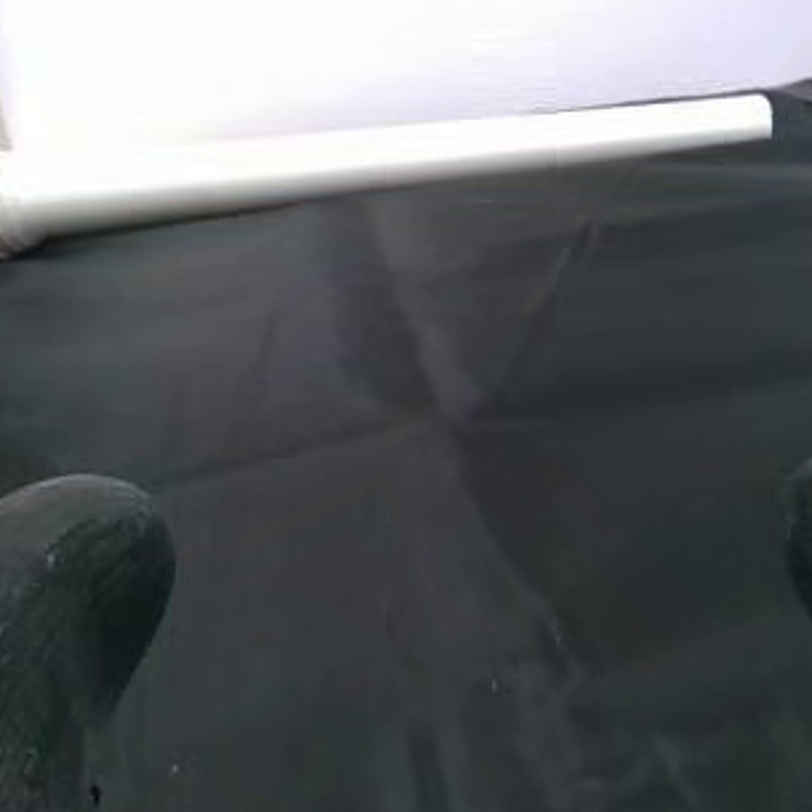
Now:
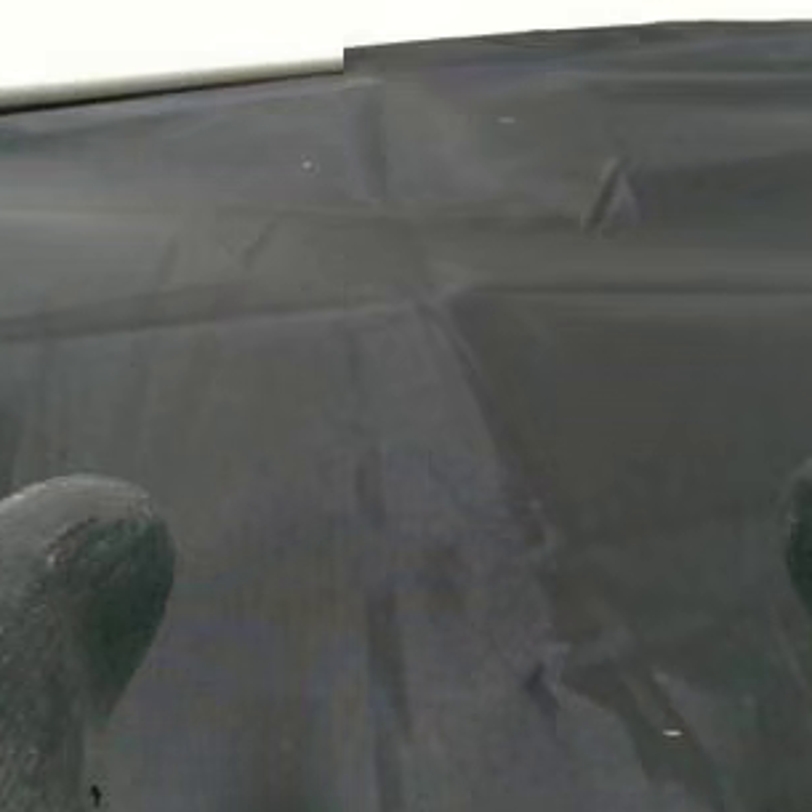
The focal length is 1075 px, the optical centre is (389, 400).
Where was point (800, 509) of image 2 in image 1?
on the gripper
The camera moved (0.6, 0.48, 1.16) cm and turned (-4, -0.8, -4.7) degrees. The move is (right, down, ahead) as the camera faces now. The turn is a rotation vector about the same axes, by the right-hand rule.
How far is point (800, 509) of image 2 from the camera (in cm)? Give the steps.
Match in image 1: it moves with the camera, so can't triangulate
Depth by eye ≈ 10.0 cm
